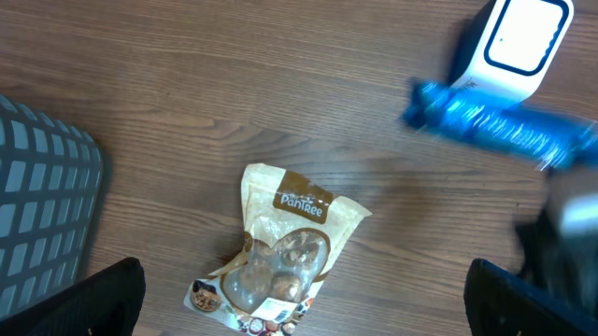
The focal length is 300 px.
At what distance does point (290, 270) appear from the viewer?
1.158ft

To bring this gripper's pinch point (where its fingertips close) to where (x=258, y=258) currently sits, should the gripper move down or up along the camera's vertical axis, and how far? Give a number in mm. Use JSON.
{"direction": "down", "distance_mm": 69}

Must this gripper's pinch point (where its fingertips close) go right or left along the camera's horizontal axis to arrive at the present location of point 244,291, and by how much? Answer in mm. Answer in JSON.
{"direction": "left", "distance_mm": 62}

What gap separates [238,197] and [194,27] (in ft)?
0.798

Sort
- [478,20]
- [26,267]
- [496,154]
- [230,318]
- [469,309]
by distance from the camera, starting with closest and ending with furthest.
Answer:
1. [469,309]
2. [26,267]
3. [230,318]
4. [478,20]
5. [496,154]

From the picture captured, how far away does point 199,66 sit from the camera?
1.360 feet

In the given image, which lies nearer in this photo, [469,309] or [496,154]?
[469,309]

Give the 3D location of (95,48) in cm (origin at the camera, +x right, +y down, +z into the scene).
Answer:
(-28.1, -16.7, 41.2)

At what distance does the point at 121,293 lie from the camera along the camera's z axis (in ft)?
0.274

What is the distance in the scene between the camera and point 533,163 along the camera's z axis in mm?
419

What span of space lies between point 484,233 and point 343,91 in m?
0.274

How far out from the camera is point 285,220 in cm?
35.6

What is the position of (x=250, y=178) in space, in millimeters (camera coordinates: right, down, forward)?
(-61, 11, 370)

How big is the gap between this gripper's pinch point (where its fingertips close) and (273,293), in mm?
275

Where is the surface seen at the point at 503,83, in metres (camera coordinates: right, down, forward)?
(0.244, -0.104, 0.363)

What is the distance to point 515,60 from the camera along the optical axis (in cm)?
35.6

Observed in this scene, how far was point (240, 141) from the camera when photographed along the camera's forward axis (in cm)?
40.9

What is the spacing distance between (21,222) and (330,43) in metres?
0.392

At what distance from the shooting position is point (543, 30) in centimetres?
34.7

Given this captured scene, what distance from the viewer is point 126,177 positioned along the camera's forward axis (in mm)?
402

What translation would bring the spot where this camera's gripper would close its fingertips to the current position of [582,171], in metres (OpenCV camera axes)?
(0.183, -0.033, 0.099)

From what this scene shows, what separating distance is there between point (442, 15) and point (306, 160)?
0.285 m

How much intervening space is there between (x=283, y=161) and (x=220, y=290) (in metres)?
0.177

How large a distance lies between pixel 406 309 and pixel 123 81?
490 millimetres

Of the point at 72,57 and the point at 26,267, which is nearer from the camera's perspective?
the point at 26,267

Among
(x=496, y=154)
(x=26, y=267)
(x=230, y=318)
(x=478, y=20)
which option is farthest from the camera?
(x=496, y=154)

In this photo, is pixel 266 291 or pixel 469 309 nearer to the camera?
pixel 469 309
